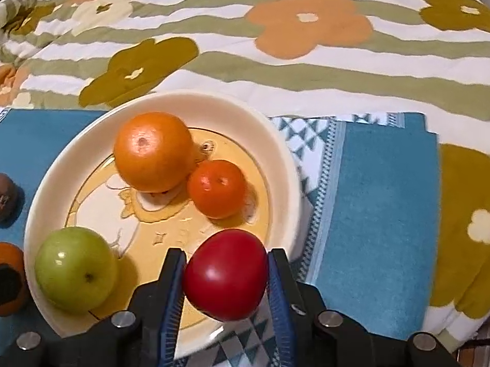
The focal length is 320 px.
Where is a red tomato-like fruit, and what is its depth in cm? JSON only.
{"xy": [226, 274], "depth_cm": 10.4}
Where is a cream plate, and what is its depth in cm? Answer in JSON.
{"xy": [275, 147], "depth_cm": 19.7}
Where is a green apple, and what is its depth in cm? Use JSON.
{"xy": [76, 269], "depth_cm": 15.9}
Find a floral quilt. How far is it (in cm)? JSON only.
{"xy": [275, 33], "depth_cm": 61.9}
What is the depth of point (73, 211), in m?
0.241
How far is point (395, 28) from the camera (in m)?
0.549
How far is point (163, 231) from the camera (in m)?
0.214
